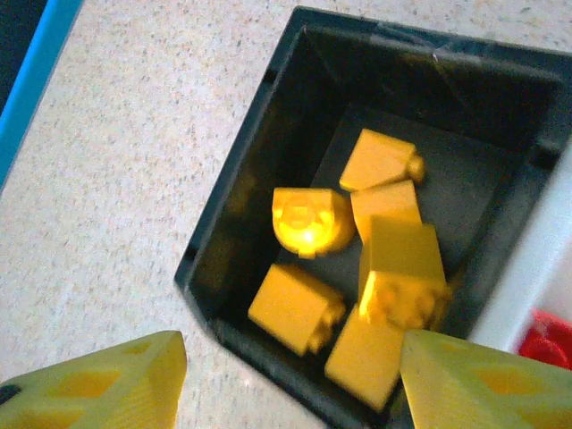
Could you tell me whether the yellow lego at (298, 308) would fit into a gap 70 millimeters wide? yes
